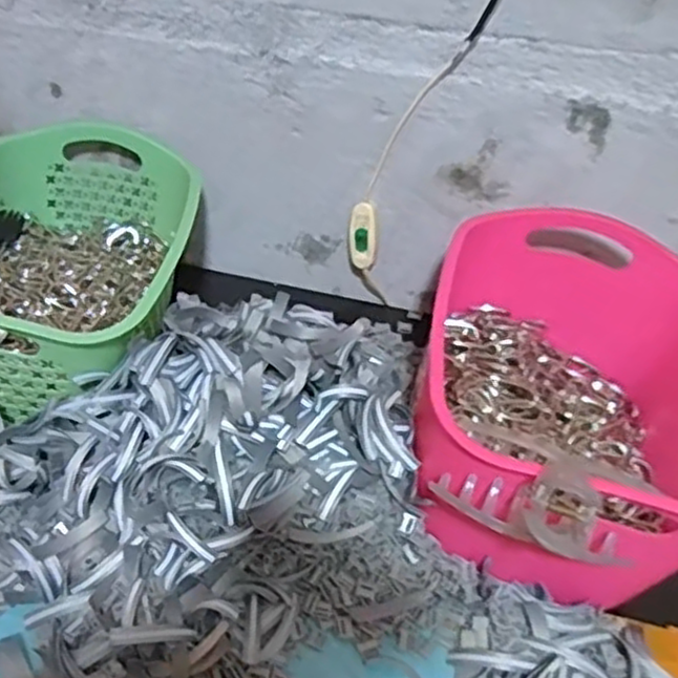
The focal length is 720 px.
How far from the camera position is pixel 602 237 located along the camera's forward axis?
61.5cm

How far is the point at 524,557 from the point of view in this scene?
460 mm

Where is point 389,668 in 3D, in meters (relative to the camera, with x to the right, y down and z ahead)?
(0.027, 0.197, 0.430)

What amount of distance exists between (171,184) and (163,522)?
30.8cm

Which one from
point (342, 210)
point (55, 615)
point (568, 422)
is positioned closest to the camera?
point (55, 615)

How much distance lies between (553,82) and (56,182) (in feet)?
1.33

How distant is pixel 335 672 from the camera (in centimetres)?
42.2

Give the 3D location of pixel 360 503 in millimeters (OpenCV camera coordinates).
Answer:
(10, 107, 473)

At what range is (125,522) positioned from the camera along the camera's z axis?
42.9cm

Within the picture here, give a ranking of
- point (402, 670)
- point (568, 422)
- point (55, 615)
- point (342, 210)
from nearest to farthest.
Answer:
point (55, 615) < point (402, 670) < point (568, 422) < point (342, 210)

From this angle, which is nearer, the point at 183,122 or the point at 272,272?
the point at 183,122

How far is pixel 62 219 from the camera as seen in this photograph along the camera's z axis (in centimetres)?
65.1

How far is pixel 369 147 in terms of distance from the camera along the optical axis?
2.037 feet

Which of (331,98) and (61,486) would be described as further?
(331,98)

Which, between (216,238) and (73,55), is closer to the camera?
(73,55)

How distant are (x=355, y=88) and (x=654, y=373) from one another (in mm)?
311

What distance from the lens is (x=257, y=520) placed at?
0.44m

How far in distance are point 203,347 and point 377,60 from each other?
0.26 meters

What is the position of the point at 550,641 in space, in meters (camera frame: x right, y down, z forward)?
(0.120, 0.182, 0.452)

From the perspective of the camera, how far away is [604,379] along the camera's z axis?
63.9 cm

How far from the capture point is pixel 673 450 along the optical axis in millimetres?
568

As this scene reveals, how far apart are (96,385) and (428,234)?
341 mm
